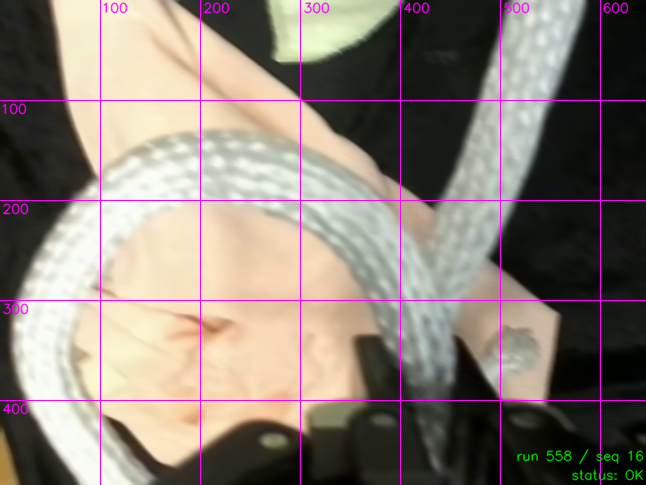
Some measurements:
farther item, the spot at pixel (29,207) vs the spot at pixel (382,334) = spot at pixel (29,207)
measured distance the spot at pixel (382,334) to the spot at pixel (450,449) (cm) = 2.7
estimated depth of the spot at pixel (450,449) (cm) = 15.6
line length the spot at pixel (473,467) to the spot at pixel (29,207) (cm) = 30.2
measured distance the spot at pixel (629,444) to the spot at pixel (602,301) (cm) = 25.0
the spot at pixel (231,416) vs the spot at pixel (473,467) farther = spot at pixel (231,416)
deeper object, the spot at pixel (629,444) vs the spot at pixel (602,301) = spot at pixel (602,301)
